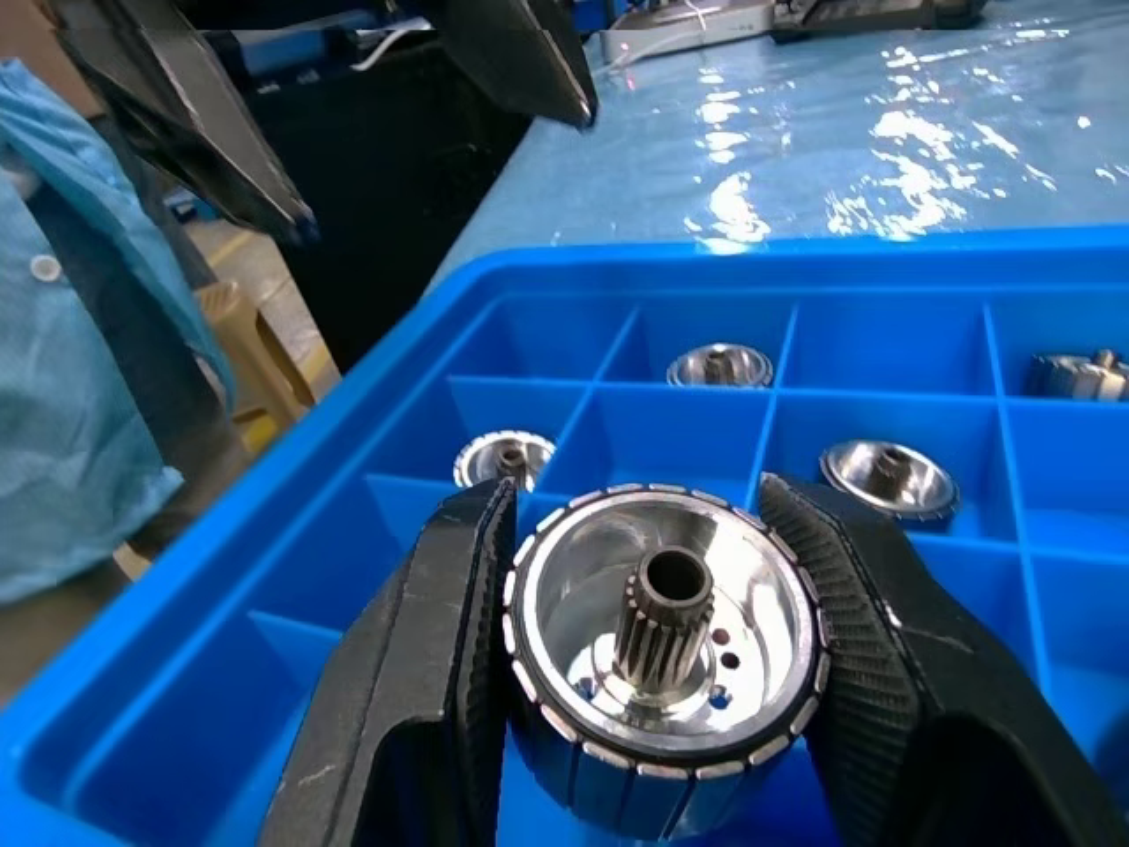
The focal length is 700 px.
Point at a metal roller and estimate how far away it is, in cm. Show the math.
Pixel: (664, 634)
Endpoints: (515, 677), (824, 640)
Span in pixels = sqrt((824 - 515)^2 + (677 - 640)^2) = 311 px
Physical span ≈ 3.4 cm
Depth = focal length * physical span / span in pixels = 700 * 3.4 / 311 = 7.7 cm
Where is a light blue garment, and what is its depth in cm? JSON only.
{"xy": [83, 475], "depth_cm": 49.1}
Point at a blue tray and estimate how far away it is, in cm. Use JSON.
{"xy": [150, 740], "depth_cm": 14.4}
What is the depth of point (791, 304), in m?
0.225
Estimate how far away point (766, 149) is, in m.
0.476
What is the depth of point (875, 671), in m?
0.067
